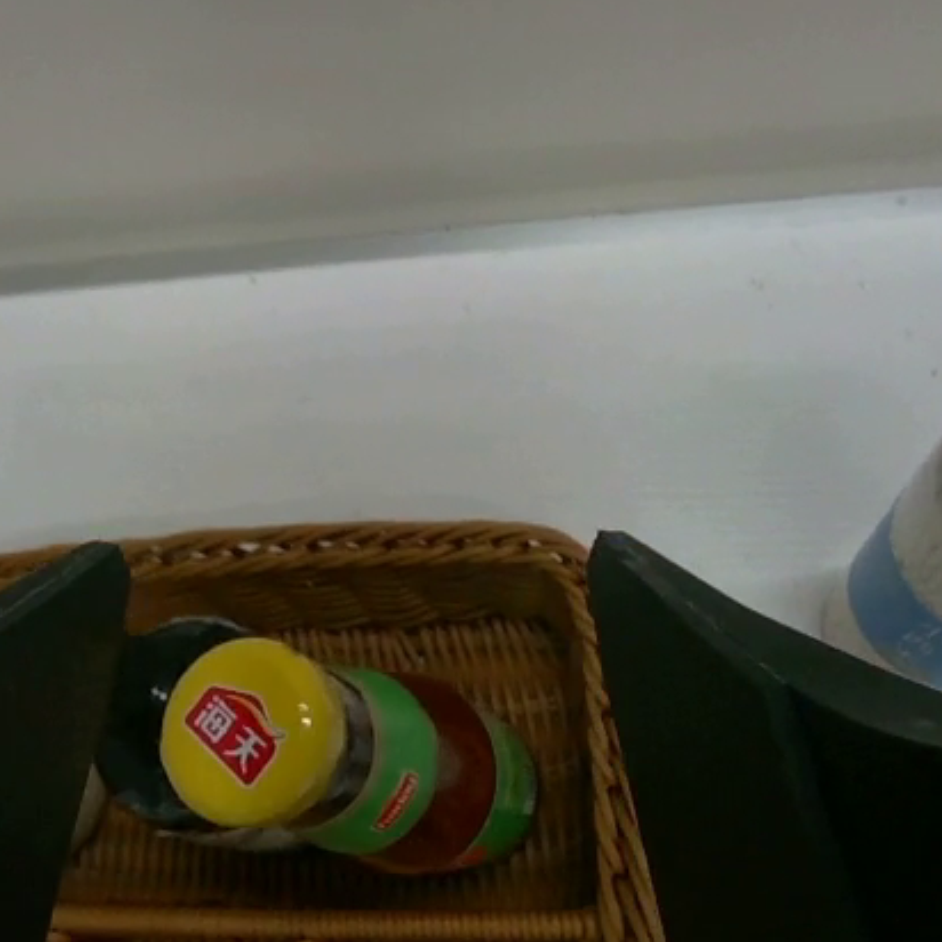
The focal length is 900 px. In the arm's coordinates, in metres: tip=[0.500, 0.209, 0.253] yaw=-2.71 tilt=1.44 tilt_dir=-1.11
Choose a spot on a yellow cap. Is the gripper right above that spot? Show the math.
Yellow cap: pixel (252, 741)
Going straight down, the gripper lands at: (457, 733)
Offset right in the picture ≈ -0.028 m
Offset up in the picture ≈ -0.019 m
Picture right, in the arm's axes = (cos(yaw), sin(yaw)) = (cos(-2.71), sin(-2.71)) = (-0.908, -0.418)
Picture up, in the arm's axes = (-sin(yaw), cos(yaw)) = (0.418, -0.908)
Move = offset right * picture right + offset up * picture up = -0.028 * (-0.908, -0.418) + (-0.019) * (0.418, -0.908) = (0.017, 0.029) m
New position = tip + move = (0.500, 0.209) + (0.017, 0.029) = (0.517, 0.238) m
Distance to move = sqrt(0.017^2 + 0.029^2) = 0.034 m
Lined up (within 0.02 m)? 0.034 >= 0.02, so no
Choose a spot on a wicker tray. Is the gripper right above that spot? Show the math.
Wicker tray: pixel (469, 604)
Going straight down, the gripper lands at: (457, 733)
Offset right in the picture ≈ -0.004 m
Offset up in the picture ≈ 0.069 m
Picture right, in the arm's axes = (cos(yaw), sin(yaw)) = (cos(-2.71), sin(-2.71)) = (-0.908, -0.418)
Picture up, in the arm's axes = (-sin(yaw), cos(yaw)) = (0.418, -0.908)
Move = offset right * picture right + offset up * picture up = -0.004 * (-0.908, -0.418) + 0.069 * (0.418, -0.908) = (0.032, -0.061) m
New position = tip + move = (0.500, 0.209) + (0.032, -0.061) = (0.532, 0.148) m
Distance to move = sqrt(0.032^2 + (-0.061)^2) = 0.069 m
Lined up (within 0.02 m)? 0.069 >= 0.02, so no
